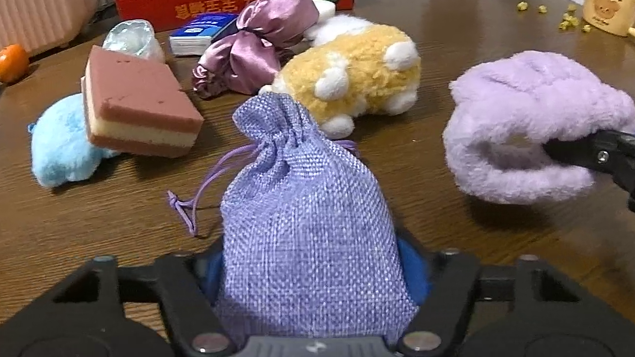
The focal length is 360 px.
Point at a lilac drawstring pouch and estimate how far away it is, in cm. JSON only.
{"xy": [305, 226], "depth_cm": 12.5}
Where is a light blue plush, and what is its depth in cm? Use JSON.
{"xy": [63, 149], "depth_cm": 20.2}
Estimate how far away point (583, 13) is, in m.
0.45
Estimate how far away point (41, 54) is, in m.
0.48
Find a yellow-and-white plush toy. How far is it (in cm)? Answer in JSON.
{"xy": [358, 76], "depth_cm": 21.9}
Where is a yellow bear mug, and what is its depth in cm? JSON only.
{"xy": [615, 7], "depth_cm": 38.4}
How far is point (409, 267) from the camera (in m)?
0.12
